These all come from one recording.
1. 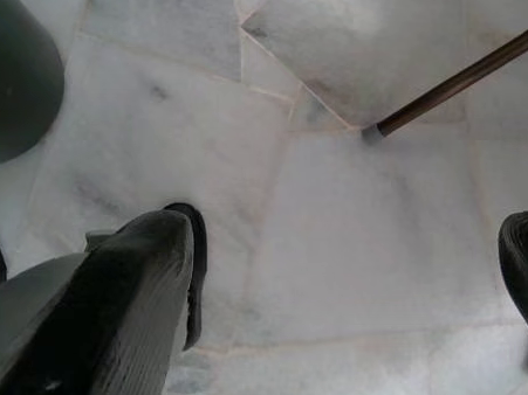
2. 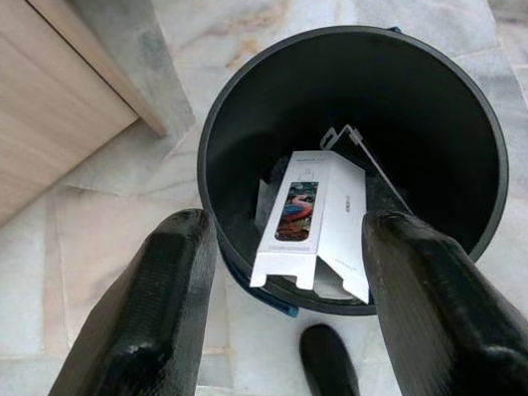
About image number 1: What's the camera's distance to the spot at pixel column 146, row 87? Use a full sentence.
In camera coordinates, the spot at pixel column 146, row 87 has a depth of 67.0 centimetres.
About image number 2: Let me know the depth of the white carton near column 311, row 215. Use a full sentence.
From the lens, the white carton near column 311, row 215 is about 44.5 centimetres away.
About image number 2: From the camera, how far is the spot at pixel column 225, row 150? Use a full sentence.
The camera sees the spot at pixel column 225, row 150 at a depth of 48.0 centimetres.
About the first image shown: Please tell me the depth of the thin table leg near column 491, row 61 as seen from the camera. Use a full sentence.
The estimated depth of the thin table leg near column 491, row 61 from the camera is 57.8 centimetres.
